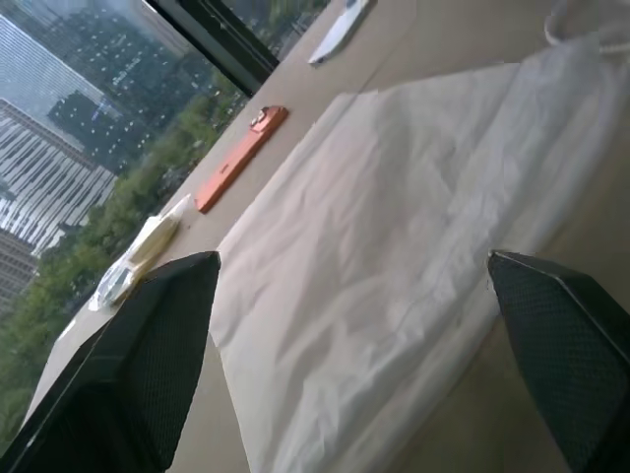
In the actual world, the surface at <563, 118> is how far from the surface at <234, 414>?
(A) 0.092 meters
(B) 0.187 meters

B

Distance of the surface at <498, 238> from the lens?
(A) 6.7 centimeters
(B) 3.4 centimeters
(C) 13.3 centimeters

C

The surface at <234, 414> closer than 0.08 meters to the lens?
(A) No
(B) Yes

A

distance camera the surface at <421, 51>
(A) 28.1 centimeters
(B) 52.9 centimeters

A

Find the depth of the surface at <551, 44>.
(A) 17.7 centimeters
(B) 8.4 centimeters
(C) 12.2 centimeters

A

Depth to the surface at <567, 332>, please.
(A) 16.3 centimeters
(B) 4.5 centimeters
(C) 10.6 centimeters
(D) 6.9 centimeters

D

